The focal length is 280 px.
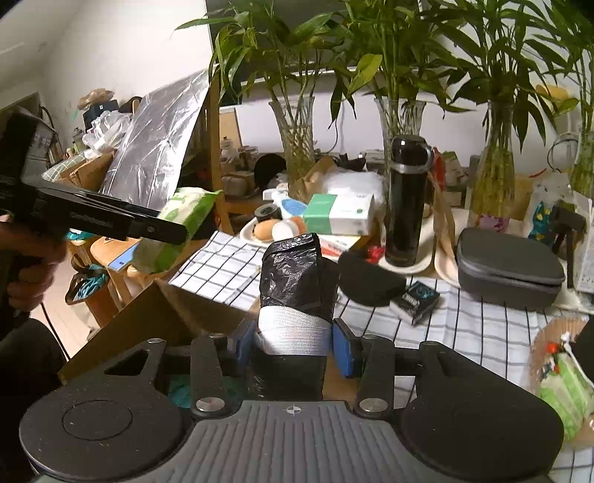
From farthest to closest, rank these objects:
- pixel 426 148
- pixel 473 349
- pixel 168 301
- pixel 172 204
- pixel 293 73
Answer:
pixel 293 73
pixel 426 148
pixel 473 349
pixel 168 301
pixel 172 204

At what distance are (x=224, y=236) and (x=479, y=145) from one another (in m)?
0.949

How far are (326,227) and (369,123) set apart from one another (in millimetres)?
725

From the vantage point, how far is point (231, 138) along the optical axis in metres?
1.371

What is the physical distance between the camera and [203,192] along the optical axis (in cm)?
25.2

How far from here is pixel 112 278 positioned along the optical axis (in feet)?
3.142

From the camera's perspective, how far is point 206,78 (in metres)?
0.701

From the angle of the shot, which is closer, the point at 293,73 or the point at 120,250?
the point at 293,73

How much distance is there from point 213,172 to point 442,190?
749mm

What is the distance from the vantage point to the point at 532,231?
44.2 centimetres

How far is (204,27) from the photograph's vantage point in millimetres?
962

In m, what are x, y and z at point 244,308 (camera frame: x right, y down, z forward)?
(-0.086, 0.087, 0.476)

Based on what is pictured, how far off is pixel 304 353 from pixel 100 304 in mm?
1113

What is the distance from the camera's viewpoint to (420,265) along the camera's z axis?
48.7 cm

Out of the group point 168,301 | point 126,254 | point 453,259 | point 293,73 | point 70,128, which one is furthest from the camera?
point 70,128

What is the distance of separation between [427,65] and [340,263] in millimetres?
463

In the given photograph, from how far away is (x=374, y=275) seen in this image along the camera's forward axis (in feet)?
1.457

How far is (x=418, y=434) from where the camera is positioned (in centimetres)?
4.5

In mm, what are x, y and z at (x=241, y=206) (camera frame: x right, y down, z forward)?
(-201, -200, 1046)

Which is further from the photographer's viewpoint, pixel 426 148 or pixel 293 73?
pixel 293 73

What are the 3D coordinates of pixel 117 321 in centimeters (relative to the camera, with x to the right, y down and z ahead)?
(-18.7, 6.6, 24.7)

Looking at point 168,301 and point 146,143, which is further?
point 146,143

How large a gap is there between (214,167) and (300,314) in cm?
84.5
